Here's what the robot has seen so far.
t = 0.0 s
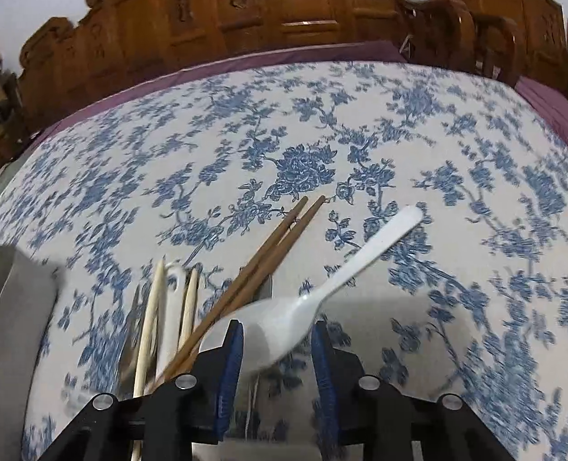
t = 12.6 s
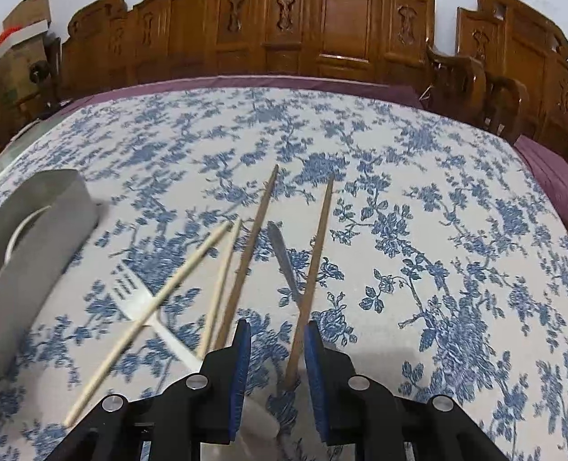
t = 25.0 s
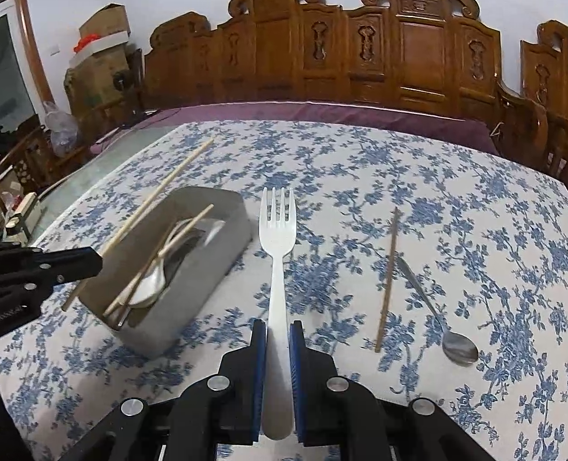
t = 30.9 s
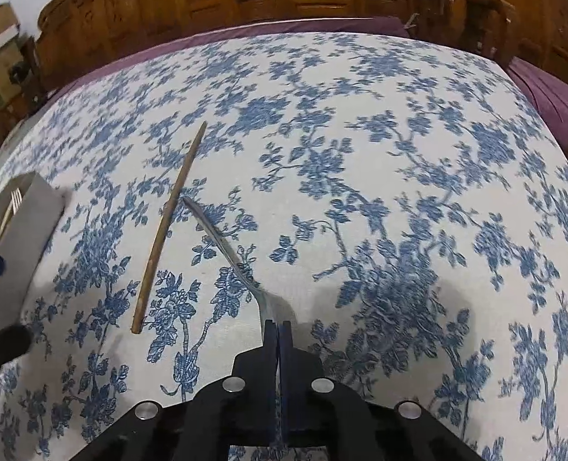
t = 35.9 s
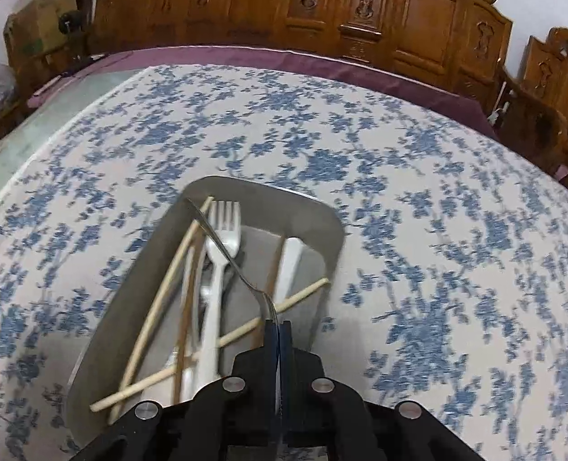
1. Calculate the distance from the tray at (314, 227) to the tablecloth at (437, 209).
16.8 cm.
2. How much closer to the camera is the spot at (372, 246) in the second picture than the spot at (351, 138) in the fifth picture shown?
14.1 cm.
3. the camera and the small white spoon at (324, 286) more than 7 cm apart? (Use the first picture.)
Yep.
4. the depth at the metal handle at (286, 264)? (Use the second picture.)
19.6 cm.
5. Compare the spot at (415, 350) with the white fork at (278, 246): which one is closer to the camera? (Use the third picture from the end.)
The white fork at (278, 246).
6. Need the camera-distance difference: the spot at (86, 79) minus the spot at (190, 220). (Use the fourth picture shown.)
84.2 cm.
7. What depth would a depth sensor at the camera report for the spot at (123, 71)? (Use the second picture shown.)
115.1 cm.
